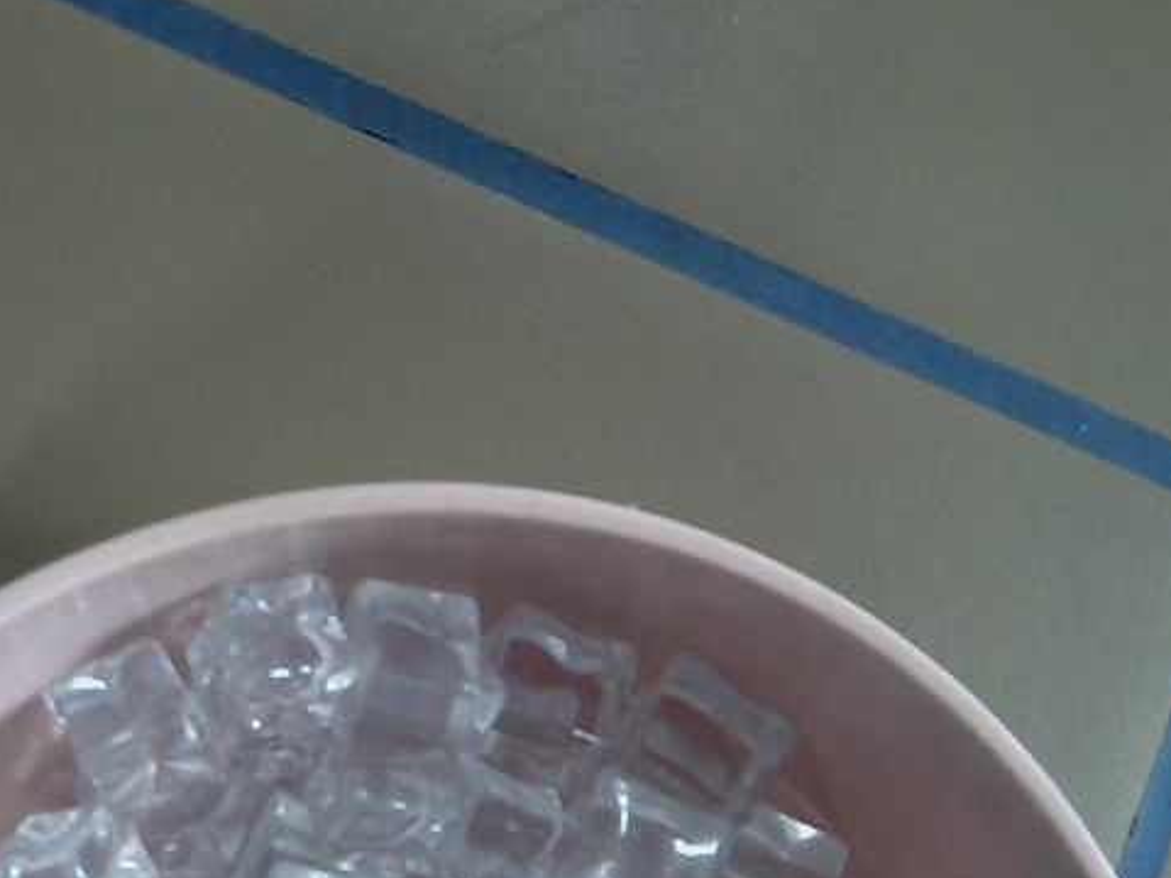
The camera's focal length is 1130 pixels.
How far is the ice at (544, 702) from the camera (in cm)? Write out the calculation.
Physical size: about 2.5 cm
Edge pixels: (516, 776), (572, 632)
Apparent size = sqrt((572 - 516)^2 + (776 - 632)^2) = 155 px
Distance = focal length * physical size / apparent size = 1130 * 2.5 / 155 = 18.2 cm
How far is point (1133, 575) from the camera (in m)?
0.25
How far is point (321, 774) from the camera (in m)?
0.18
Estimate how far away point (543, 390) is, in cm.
23.2
